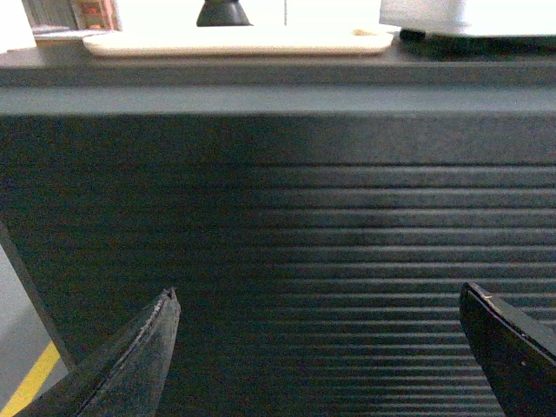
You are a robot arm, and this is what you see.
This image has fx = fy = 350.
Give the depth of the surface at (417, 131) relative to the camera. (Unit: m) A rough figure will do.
It's 0.29 m away.

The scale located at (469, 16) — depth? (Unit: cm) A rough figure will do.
I'd estimate 30 cm.

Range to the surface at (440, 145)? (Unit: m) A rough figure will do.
I'd say 0.30 m.

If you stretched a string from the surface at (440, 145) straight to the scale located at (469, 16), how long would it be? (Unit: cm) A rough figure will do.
11 cm or so.

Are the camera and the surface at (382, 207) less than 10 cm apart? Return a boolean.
False

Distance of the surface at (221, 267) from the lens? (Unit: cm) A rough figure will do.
36 cm.

